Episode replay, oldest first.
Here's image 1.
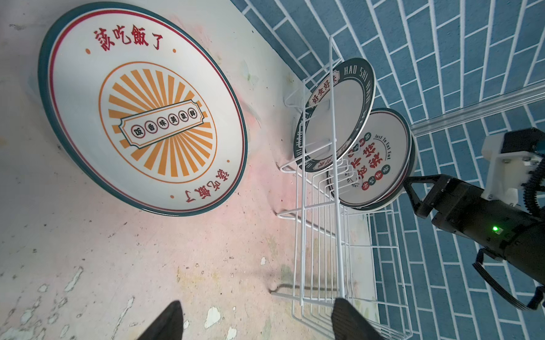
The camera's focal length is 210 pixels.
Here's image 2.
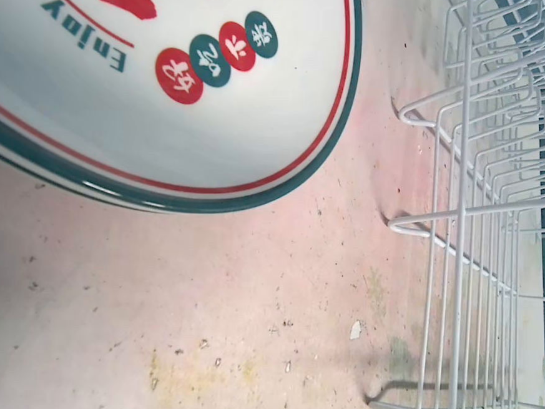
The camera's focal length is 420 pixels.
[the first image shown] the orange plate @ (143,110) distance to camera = 8.4 inches
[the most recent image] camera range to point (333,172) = 9.8 inches
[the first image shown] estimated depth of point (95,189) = 6.4 inches
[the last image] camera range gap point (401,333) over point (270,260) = 3.1 inches
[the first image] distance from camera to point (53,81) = 6.2 inches
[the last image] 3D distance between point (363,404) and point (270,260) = 4.5 inches
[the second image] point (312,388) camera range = 8.7 inches
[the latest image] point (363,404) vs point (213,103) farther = point (363,404)
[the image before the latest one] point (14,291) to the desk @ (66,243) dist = 1.4 inches
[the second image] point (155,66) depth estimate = 6.1 inches
